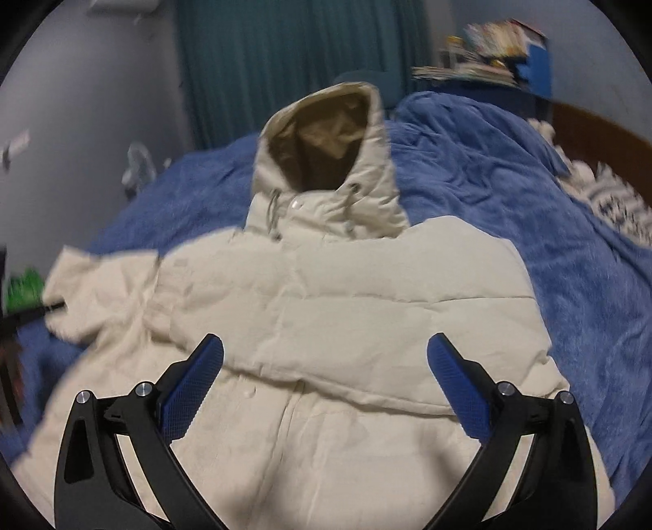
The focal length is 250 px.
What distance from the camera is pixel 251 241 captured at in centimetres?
35.8

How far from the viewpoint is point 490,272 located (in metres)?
0.228

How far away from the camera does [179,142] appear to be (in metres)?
1.994

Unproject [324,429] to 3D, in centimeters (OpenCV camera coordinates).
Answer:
(-0.3, 12.3, 16.2)

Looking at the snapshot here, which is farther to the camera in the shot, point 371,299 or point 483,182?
point 483,182

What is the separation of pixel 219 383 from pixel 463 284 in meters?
0.255

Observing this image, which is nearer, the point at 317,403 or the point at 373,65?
the point at 317,403

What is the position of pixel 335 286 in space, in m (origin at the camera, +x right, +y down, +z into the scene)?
(0.008, 0.020, 0.243)

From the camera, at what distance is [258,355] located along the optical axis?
0.198 metres

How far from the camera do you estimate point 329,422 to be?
0.166 metres

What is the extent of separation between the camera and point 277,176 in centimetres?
38.3

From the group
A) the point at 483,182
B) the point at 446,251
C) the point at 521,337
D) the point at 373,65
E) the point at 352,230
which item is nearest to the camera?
the point at 521,337

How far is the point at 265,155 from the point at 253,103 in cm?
204.0

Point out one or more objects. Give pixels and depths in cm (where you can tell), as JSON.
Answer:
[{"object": "cream hooded puffer jacket", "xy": [326, 302], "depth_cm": 22.7}, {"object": "chest", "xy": [346, 281], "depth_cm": 24.5}, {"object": "patterned pillow", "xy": [620, 204]}, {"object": "blue bedspread", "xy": [530, 228], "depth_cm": 33.6}, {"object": "teal curtain", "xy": [294, 61], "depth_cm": 160.5}]

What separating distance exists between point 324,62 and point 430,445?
2351 mm

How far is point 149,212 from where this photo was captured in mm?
606

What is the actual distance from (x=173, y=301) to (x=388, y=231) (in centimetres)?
29.8

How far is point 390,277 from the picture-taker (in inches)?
9.40
